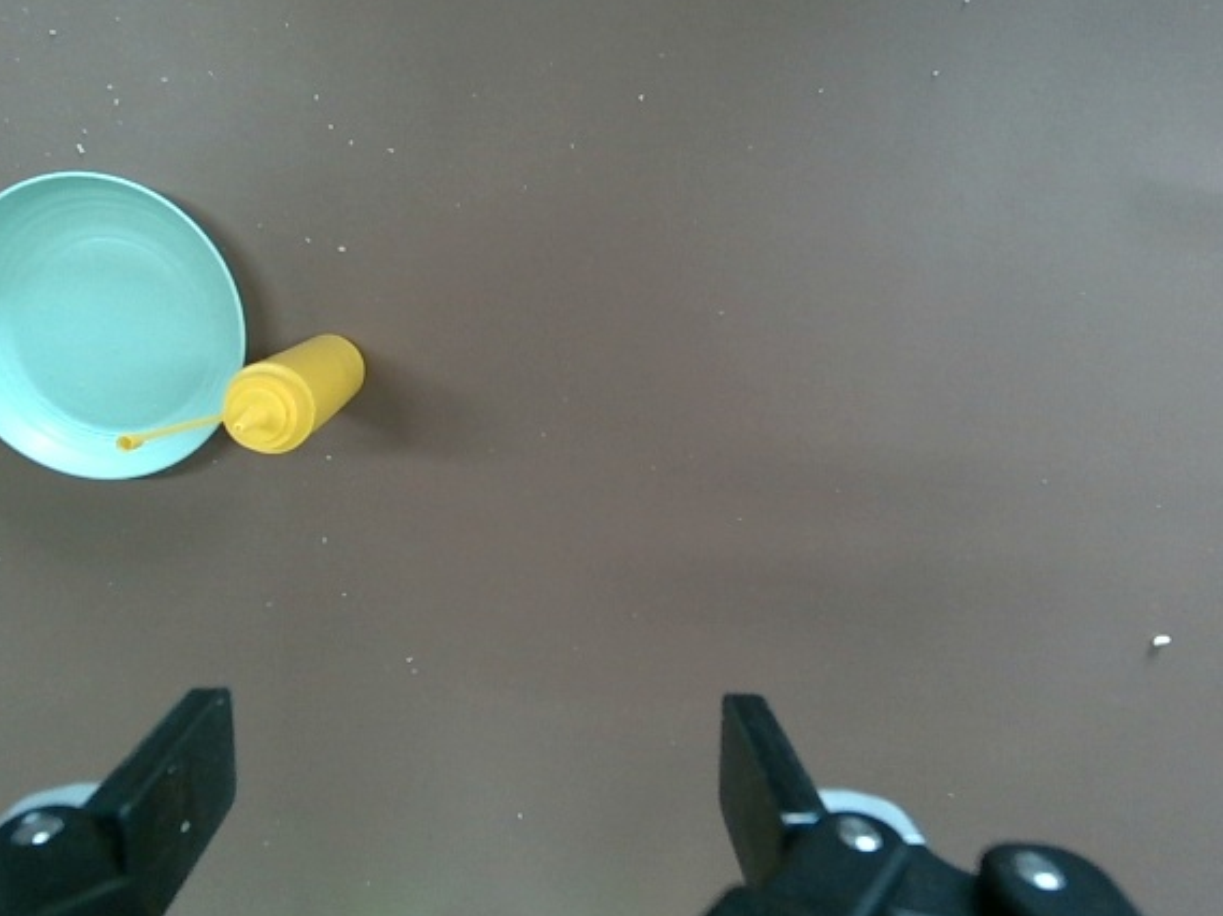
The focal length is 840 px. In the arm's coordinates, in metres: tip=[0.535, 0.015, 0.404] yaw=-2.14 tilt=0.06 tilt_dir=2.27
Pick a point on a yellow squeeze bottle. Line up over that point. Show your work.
Yellow squeeze bottle: at (280, 401)
Spot straight below the gripper: (529, 396)
Gap right in the picture ≈ -0.124 m
Gap up in the picture ≈ 0.020 m
Picture right, in the arm's axes = (cos(yaw), sin(yaw)) = (cos(-2.14), sin(-2.14)) = (-0.539, -0.842)
Picture up, in the arm's axes = (-sin(yaw), cos(yaw)) = (0.842, -0.539)
Move = gap right × picture right + gap up × picture up = -0.124 × (-0.539, -0.842) + 0.020 × (0.842, -0.539) = (0.084, 0.094) m
New position = tip + move = (0.535, 0.015) + (0.084, 0.094) = (0.619, 0.109) m
Length of the move = √(0.084² + 0.094²) = 0.126 m
Lined up before the move (within 0.02 m)? 0.126 ≥ 0.02, so no
